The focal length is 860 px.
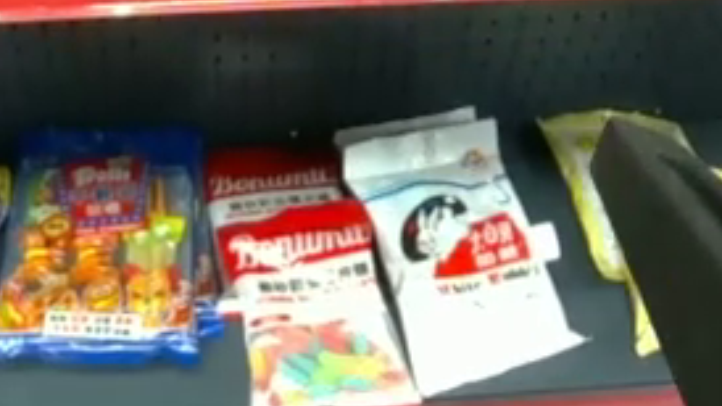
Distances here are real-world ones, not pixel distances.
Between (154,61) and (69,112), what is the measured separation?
95mm

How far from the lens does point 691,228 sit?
0.113 metres

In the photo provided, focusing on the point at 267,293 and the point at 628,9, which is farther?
the point at 628,9

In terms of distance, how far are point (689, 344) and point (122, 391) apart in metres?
0.568

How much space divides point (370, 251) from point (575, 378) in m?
0.182

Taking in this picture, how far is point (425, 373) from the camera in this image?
67.4cm

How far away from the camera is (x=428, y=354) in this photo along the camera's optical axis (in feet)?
2.224

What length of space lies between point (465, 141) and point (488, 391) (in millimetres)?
218

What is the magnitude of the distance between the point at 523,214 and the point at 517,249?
3.6 centimetres

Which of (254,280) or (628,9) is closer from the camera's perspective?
(254,280)

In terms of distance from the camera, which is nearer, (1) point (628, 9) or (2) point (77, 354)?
(2) point (77, 354)

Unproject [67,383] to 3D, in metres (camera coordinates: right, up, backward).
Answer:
(-0.220, -0.136, -0.618)

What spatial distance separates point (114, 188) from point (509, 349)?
13.56 inches

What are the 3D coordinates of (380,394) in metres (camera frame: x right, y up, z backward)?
(0.011, -0.143, -0.659)

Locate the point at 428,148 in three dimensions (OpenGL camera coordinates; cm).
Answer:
(5.4, 4.6, -76.4)

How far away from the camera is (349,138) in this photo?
80.3cm

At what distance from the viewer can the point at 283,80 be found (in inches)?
30.80

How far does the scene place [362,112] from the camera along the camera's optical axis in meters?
0.831

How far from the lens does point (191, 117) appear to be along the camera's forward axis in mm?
788

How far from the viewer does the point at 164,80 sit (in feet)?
2.469

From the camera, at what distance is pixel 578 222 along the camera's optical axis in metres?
0.804
